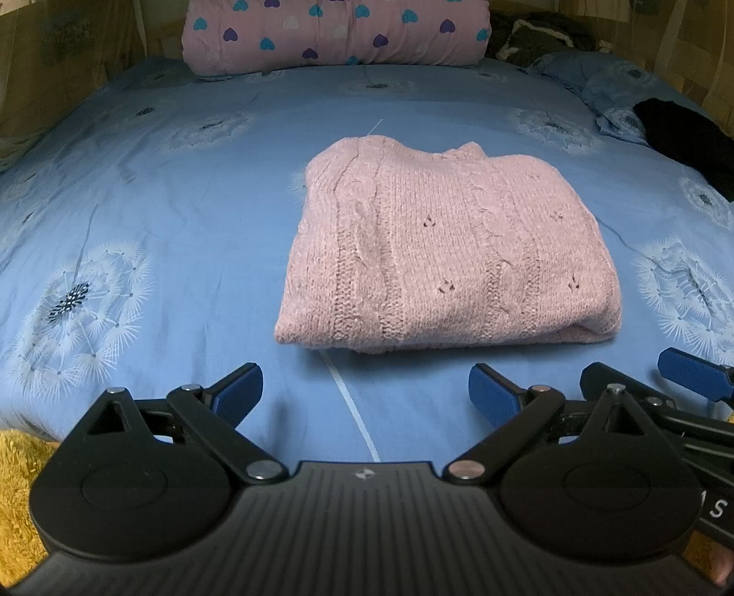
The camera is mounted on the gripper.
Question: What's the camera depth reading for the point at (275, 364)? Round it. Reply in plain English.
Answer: Maybe 0.19 m.

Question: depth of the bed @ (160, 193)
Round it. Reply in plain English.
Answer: It's roughly 0.35 m from the lens.

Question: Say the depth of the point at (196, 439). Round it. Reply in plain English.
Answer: Estimated at 0.07 m.

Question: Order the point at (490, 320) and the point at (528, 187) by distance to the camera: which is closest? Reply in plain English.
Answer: Going with the point at (490, 320).

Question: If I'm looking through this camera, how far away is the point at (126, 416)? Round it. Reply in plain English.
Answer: 0.07 m, roughly.

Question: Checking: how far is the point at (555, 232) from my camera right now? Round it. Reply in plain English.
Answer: It's about 0.18 m away.

